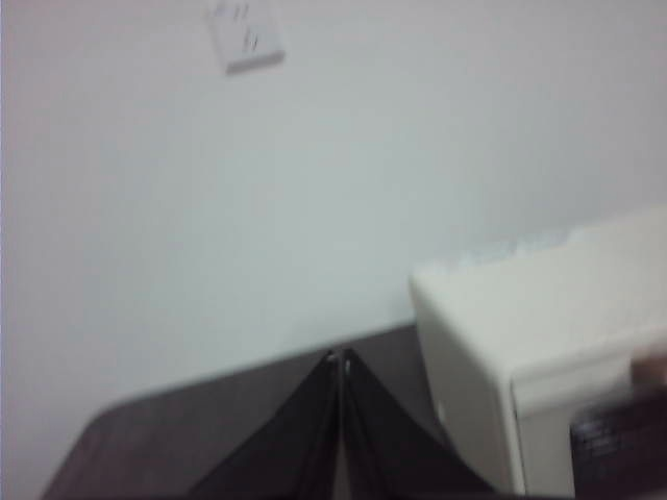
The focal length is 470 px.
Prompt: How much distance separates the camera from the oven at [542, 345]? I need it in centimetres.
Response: 30.0 cm

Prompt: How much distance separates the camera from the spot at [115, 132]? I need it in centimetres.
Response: 67.2 cm

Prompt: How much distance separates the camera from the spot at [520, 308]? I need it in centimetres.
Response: 34.9 cm

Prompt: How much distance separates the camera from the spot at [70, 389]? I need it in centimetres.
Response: 75.5 cm

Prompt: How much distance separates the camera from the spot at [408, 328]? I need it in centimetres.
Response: 78.9 cm

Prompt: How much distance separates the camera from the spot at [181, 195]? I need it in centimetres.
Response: 70.5 cm

